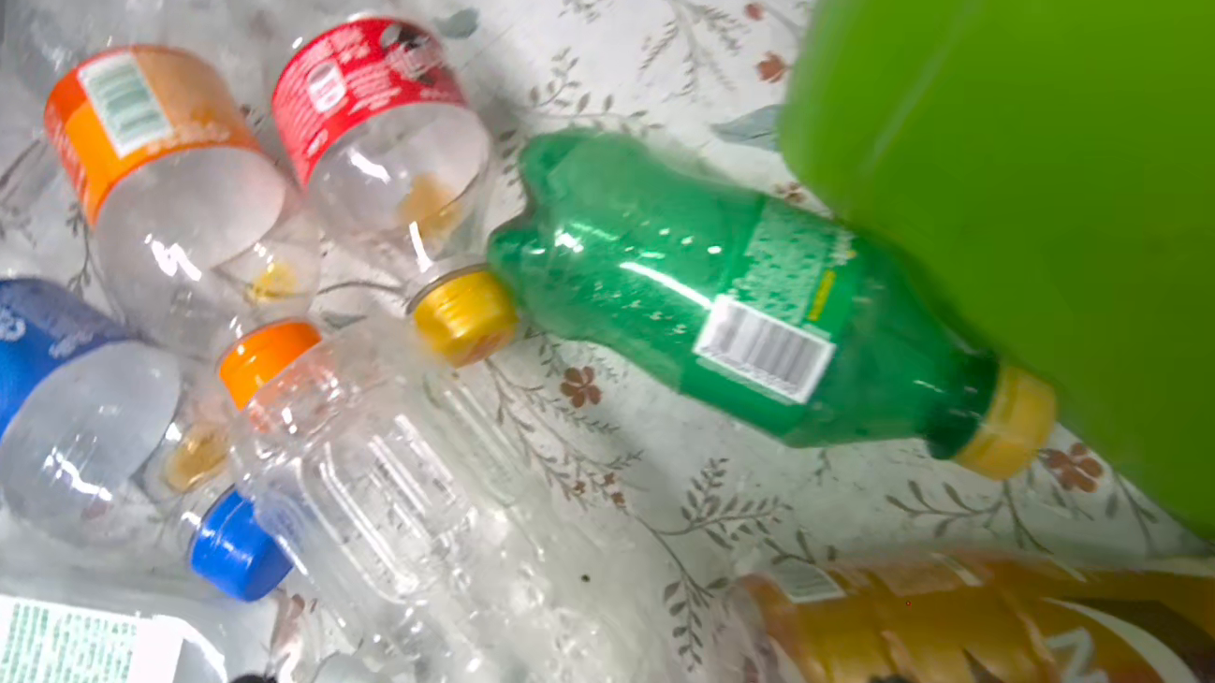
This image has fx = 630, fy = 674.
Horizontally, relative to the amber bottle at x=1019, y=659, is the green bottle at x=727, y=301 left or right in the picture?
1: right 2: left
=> 2: left
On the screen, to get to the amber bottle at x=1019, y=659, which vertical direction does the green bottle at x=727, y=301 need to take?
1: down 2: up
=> 1: down
